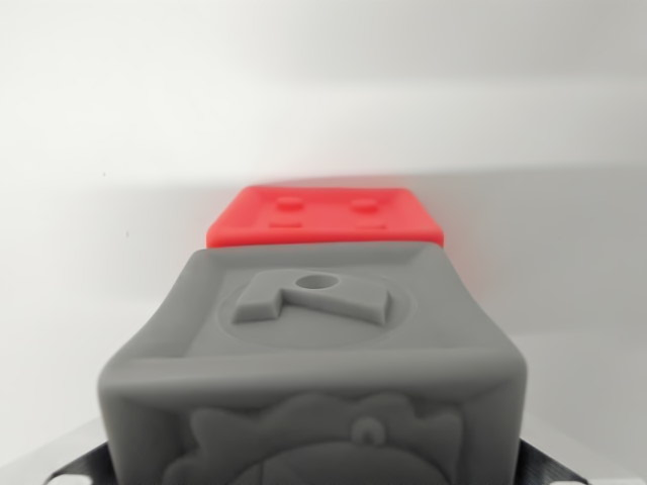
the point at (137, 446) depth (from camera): 0.073 m
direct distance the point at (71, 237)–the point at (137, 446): 0.114 m
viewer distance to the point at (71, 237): 0.167 m
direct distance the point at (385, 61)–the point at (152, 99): 0.071 m
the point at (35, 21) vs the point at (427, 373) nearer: The point at (427, 373)
